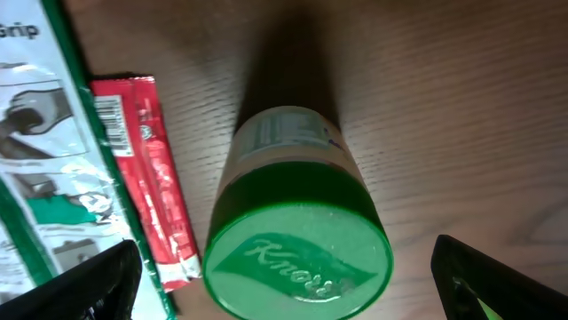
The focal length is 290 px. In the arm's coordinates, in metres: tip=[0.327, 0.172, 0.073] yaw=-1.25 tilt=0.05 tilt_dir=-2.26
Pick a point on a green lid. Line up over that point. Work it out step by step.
Green lid: pixel (297, 261)
Going straight down, the gripper lands at: (280, 264)
Offset right in the picture ≈ 0.005 m
Offset up in the picture ≈ 0.003 m
Picture right, in the arm's axes = (cos(yaw), sin(yaw)) = (cos(-1.25), sin(-1.25)) = (0.315, -0.949)
Picture up, in the arm's axes = (-sin(yaw), cos(yaw)) = (0.949, 0.315)
Move = offset right · picture right + offset up · picture up = 0.005 · (0.315, -0.949) + 0.003 · (0.949, 0.315) = (0.004, -0.004) m
New position = tip + move = (0.327, 0.172) + (0.004, -0.004) = (0.331, 0.168) m
Length of the move = √(0.004² + (-0.004)²) = 0.006 m
Lined up to begin with (within 0.02 m)? 0.006 < 0.02, so yes
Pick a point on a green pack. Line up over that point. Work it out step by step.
Green pack: pixel (44, 133)
Going straight down, the gripper lands at: (280, 264)
Offset right in the picture ≈ -0.119 m
Offset up in the picture ≈ 0.019 m
Picture right, in the arm's axes = (cos(yaw), sin(yaw)) = (cos(-1.25), sin(-1.25)) = (0.315, -0.949)
Picture up, in the arm's axes = (-sin(yaw), cos(yaw)) = (0.949, 0.315)
Move = offset right · picture right + offset up · picture up = -0.119 · (0.315, -0.949) + 0.019 · (0.949, 0.315) = (-0.019, 0.119) m
New position = tip + move = (0.327, 0.172) + (-0.019, 0.119) = (0.308, 0.291) m
Length of the move = √((-0.019)² + 0.119²) = 0.121 m
Lined up to begin with (within 0.02 m)? 0.121 ≥ 0.02, so no
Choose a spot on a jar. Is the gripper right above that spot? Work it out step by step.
Jar: pixel (288, 141)
Going straight down, the gripper lands at: (280, 264)
Offset right in the picture ≈ 0.003 m
Offset up in the picture ≈ 0.029 m
Picture right, in the arm's axes = (cos(yaw), sin(yaw)) = (cos(-1.25), sin(-1.25)) = (0.315, -0.949)
Picture up, in the arm's axes = (-sin(yaw), cos(yaw)) = (0.949, 0.315)
Move = offset right · picture right + offset up · picture up = 0.003 · (0.315, -0.949) + 0.029 · (0.949, 0.315) = (0.028, 0.006) m
New position = tip + move = (0.327, 0.172) + (0.028, 0.006) = (0.355, 0.178) m
Length of the move = √(0.028² + 0.006²) = 0.029 m
Lined up (within 0.02 m)? 0.029 ≥ 0.02, so no
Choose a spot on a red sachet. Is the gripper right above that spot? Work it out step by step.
Red sachet: pixel (156, 169)
Going straight down, the gripper lands at: (280, 264)
Offset right in the picture ≈ -0.071 m
Offset up in the picture ≈ -0.007 m (measured parallel to the ground, though from here the point appears above the landing spot)
Picture right, in the arm's axes = (cos(yaw), sin(yaw)) = (cos(-1.25), sin(-1.25)) = (0.315, -0.949)
Picture up, in the arm's axes = (-sin(yaw), cos(yaw)) = (0.949, 0.315)
Move = offset right · picture right + offset up · picture up = -0.071 · (0.315, -0.949) + (-0.007) · (0.949, 0.315) = (-0.029, 0.065) m
New position = tip + move = (0.327, 0.172) + (-0.029, 0.065) = (0.298, 0.237) m
Length of the move = √((-0.029)² + 0.065²) = 0.071 m
Lined up (within 0.02 m)? 0.071 ≥ 0.02, so no
